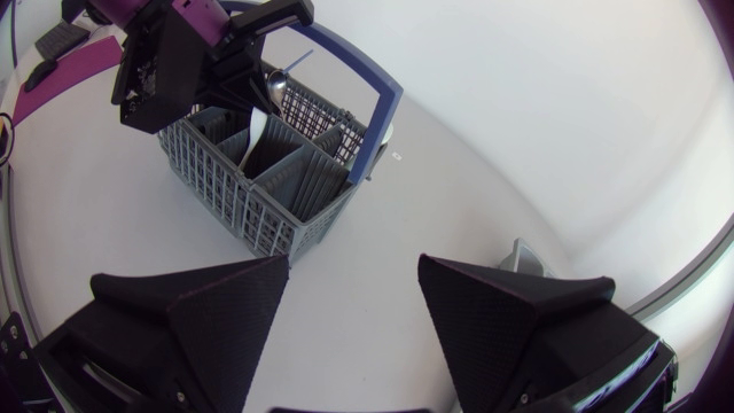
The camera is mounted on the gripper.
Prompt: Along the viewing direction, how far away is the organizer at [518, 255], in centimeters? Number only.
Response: 35.8

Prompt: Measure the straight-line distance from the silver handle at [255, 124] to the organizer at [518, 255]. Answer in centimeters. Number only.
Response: 41.8

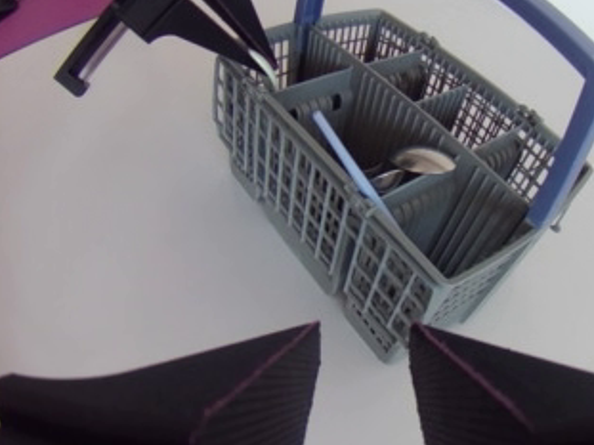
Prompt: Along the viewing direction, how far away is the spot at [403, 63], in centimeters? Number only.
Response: 30.8

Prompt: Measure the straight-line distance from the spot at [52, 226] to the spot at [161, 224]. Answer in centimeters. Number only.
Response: 10.0

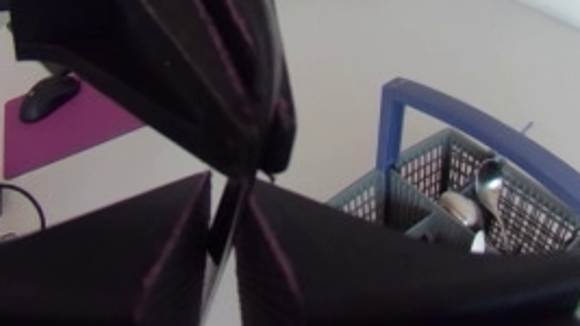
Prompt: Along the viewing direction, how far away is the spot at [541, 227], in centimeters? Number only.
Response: 36.9

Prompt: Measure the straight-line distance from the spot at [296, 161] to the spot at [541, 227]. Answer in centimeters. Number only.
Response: 31.6

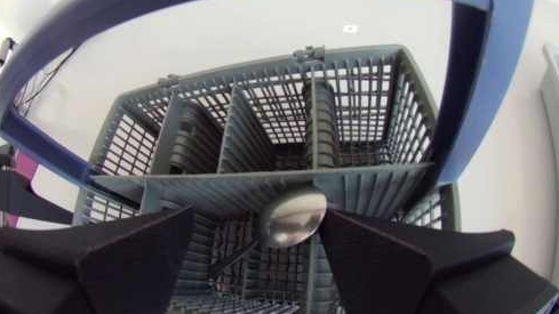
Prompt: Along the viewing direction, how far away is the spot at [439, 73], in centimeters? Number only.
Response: 24.5

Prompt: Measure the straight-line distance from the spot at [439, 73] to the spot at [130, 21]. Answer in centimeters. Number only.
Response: 72.3

